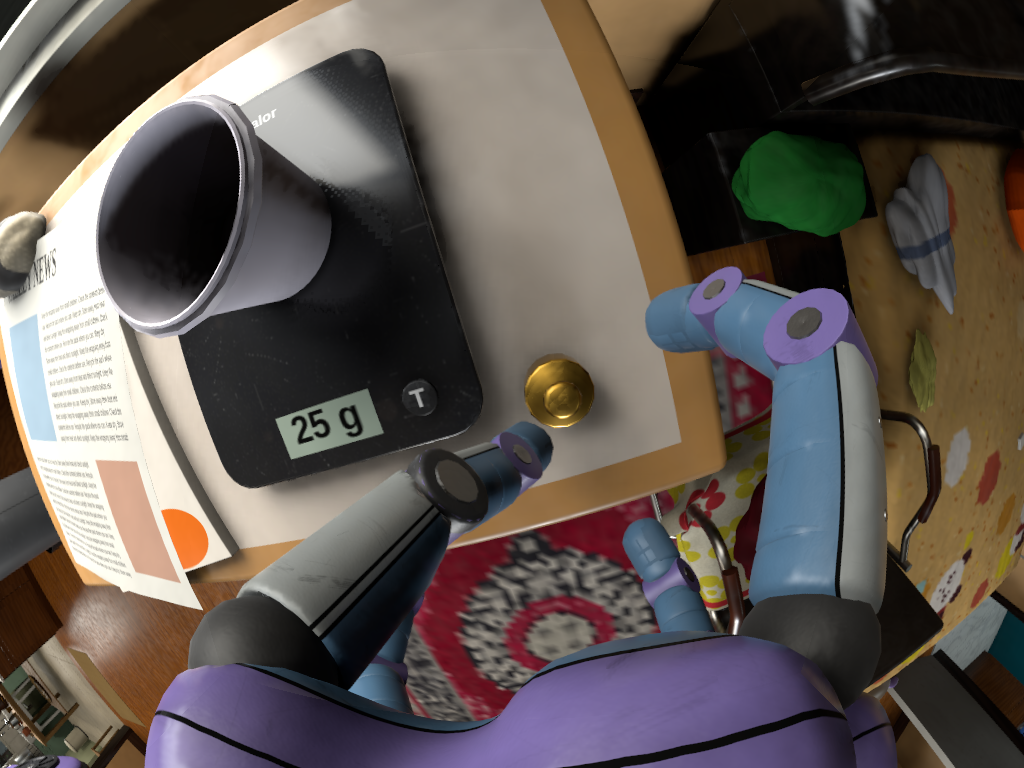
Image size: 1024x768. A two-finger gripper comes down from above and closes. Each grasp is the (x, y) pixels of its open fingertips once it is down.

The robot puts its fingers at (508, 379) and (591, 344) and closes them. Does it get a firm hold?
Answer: No

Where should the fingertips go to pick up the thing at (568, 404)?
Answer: [[519, 408], [599, 378]]

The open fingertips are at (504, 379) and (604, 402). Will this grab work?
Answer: Yes

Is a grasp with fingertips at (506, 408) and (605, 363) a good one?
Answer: Yes

